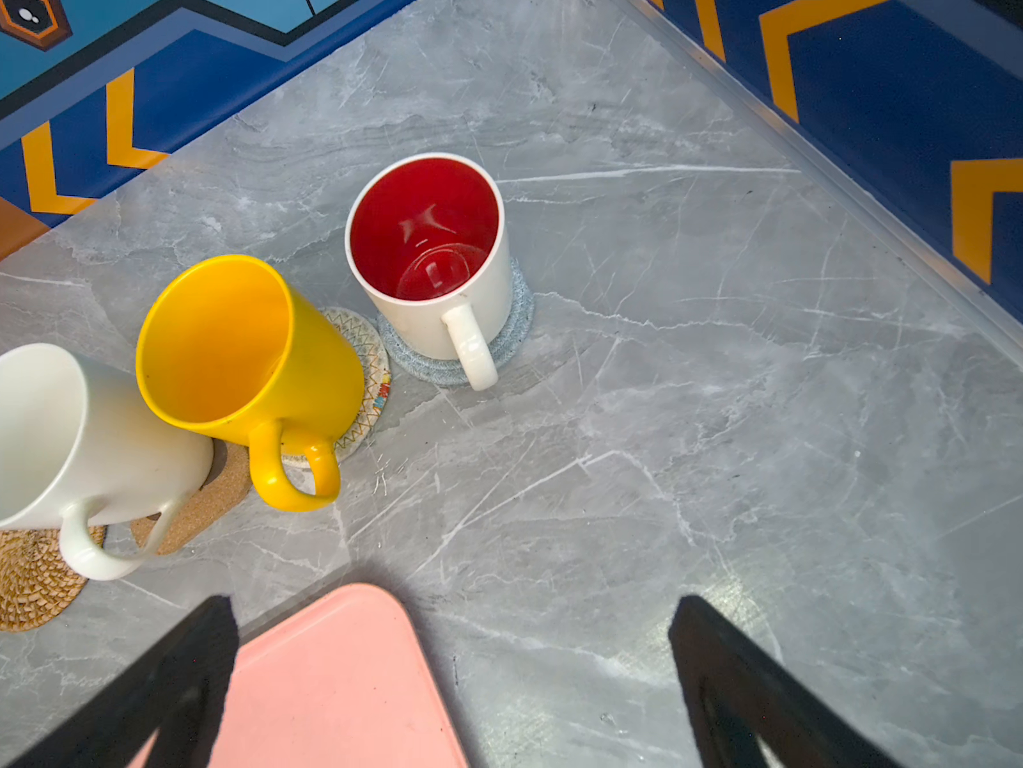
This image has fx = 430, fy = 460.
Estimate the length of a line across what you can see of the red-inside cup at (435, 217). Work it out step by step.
Physical size ≈ 8.2 cm
Edge pixels: (369, 284), (480, 173)
Apparent size = √((480 − 369)² + (284 − 173)²) = 157 px
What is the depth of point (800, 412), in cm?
24.3
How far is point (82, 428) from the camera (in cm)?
19.5
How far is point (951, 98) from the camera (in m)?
0.257
